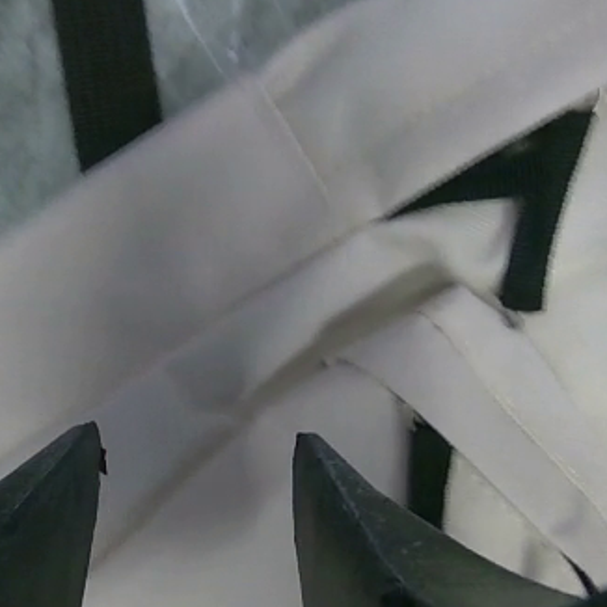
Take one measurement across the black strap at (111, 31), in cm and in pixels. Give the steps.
Physical size ≈ 2.4 cm
Edge pixels: (59, 40), (145, 26)
Size in pixels = √((145 - 59)² + (40 - 26)²) = 87 px
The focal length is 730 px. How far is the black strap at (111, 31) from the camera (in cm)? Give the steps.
Depth = focal length · physical size / size in pixels = 730 · 2.4 / 87 = 20.1 cm
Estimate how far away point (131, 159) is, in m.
0.181
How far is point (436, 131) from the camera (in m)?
0.172
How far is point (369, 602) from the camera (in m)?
0.073
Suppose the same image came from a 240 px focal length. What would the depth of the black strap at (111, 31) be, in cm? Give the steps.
Depth = focal length · physical size / size in pixels = 240 · 2.4 / 87 = 6.6 cm
